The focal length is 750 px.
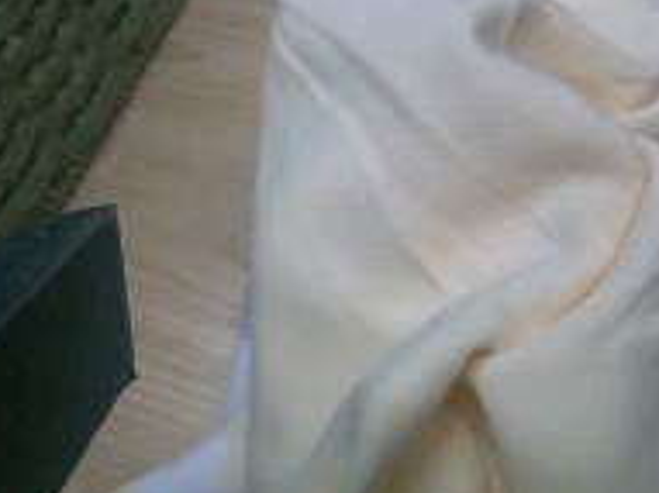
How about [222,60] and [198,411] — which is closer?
[198,411]

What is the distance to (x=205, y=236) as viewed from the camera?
0.644ft

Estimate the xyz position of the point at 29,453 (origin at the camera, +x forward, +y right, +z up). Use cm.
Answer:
(7.6, -2.8, -1.9)

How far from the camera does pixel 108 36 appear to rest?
0.659 feet

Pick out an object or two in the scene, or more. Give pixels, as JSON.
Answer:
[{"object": "cloth", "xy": [522, 198]}]

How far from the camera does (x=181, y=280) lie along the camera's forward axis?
0.193 meters

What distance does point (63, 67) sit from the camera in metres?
0.189

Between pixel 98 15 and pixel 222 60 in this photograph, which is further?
pixel 222 60

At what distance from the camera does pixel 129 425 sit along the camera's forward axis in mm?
180

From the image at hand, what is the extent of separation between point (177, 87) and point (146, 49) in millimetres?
14

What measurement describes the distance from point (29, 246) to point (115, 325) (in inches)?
0.59

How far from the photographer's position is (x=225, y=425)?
0.167 metres

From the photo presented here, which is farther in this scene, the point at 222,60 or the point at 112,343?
the point at 222,60

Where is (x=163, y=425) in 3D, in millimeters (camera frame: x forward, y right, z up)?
(179, -37, -40)

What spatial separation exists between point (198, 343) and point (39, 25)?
0.082 m

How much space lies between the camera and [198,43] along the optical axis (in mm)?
223

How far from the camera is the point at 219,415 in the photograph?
6.95 inches

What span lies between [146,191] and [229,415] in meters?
0.068
